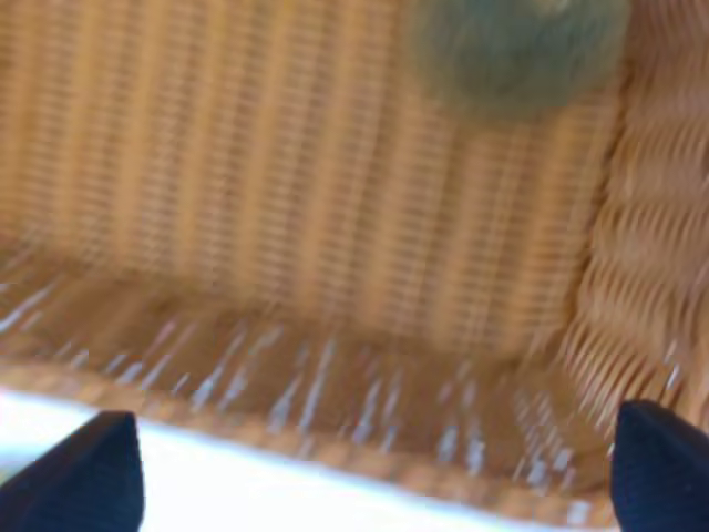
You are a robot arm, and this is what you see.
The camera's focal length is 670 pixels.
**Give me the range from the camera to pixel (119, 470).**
Approx. 11.1 centimetres

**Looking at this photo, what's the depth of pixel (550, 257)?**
Approx. 26.2 centimetres

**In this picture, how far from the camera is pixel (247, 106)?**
Approx. 26.6 centimetres

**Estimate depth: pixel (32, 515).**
Approx. 8.6 centimetres

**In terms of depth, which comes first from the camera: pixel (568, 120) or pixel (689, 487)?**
Pixel (689, 487)

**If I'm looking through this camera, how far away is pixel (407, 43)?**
Approx. 25.6 centimetres

